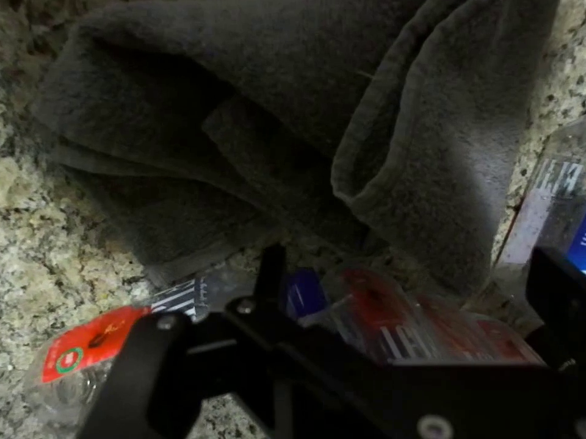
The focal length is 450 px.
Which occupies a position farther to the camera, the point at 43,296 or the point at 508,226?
the point at 508,226

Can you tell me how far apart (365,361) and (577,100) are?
1.018 ft

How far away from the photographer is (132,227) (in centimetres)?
28.1

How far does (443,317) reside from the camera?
33.1cm

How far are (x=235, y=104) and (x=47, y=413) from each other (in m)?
0.233

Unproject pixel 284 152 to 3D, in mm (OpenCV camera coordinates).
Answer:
(-4, -36, 237)

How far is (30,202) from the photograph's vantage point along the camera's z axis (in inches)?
10.82

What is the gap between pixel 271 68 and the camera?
19.5 cm

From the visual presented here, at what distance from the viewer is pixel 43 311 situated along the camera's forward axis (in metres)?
0.307

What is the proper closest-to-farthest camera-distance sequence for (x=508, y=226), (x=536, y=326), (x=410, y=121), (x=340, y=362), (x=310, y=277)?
(x=340, y=362), (x=410, y=121), (x=310, y=277), (x=508, y=226), (x=536, y=326)

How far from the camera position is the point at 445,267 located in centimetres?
20.9

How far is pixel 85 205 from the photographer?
28.1cm

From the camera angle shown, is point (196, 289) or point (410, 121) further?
point (196, 289)

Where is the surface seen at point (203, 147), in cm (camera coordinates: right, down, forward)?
(-5.0, -4.0, 25.5)

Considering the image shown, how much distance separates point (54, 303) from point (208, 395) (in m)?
0.232

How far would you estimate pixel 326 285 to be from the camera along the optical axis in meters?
0.308

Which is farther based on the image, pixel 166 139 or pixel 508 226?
pixel 508 226

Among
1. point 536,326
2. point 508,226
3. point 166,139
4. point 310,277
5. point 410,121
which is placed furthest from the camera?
point 536,326

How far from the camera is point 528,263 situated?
0.340m

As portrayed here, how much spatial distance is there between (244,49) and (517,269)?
0.280m

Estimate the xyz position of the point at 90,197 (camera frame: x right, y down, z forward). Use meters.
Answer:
(-0.120, -0.013, 0.277)

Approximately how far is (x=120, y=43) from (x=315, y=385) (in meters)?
0.190

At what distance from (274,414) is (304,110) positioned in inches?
5.52
